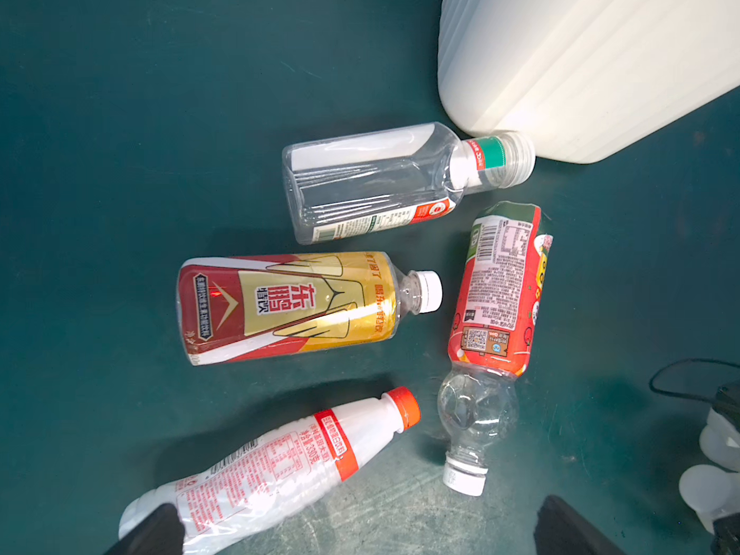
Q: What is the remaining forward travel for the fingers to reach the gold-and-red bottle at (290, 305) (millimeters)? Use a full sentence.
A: In the pointing direction, the distance still to close between the jaws and the gold-and-red bottle at (290, 305) is 141 millimeters.
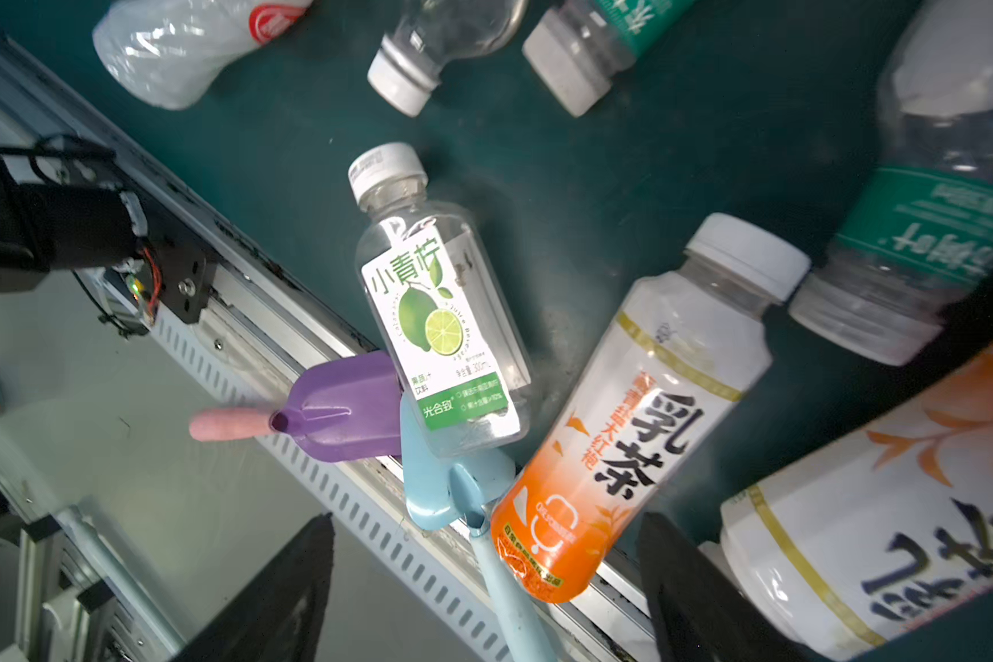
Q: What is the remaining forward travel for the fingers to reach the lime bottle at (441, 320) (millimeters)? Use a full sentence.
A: In the pointing direction, the distance still to close between the jaws and the lime bottle at (441, 320) is 119 millimeters.
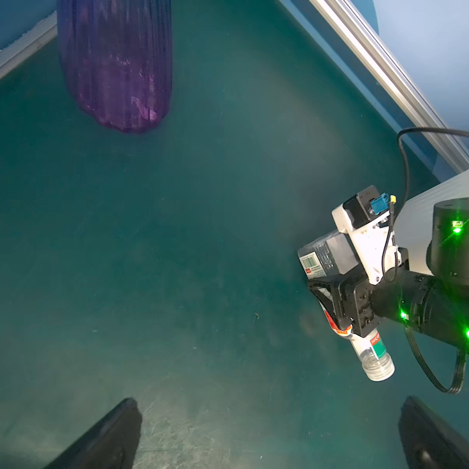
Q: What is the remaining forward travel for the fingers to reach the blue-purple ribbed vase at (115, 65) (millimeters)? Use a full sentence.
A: In the pointing direction, the distance still to close between the jaws and the blue-purple ribbed vase at (115, 65) is 219 millimeters.
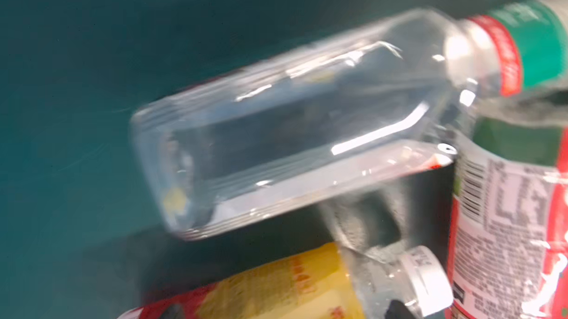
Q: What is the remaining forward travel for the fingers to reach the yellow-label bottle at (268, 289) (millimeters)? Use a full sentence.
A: In the pointing direction, the distance still to close between the jaws and the yellow-label bottle at (268, 289) is 41 millimeters.
